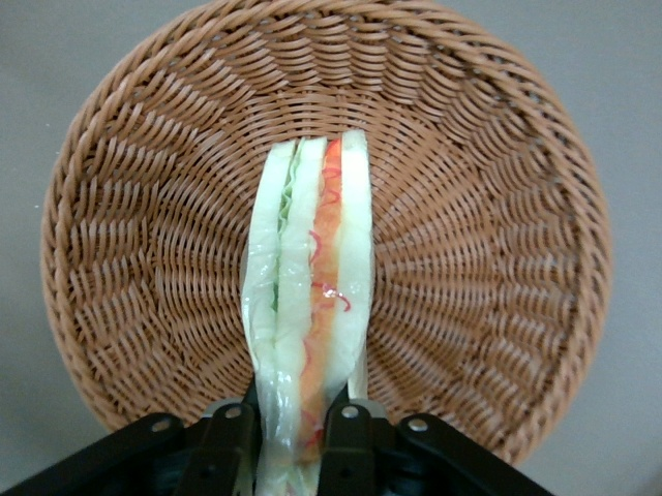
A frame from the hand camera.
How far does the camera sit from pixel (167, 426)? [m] 0.110 metres
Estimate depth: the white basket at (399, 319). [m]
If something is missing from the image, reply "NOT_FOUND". NOT_FOUND
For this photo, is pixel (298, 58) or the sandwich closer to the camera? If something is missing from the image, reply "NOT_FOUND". the sandwich
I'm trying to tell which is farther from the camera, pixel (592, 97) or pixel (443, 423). pixel (592, 97)
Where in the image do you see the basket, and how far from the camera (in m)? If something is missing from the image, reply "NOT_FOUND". (134, 206), 0.235 metres
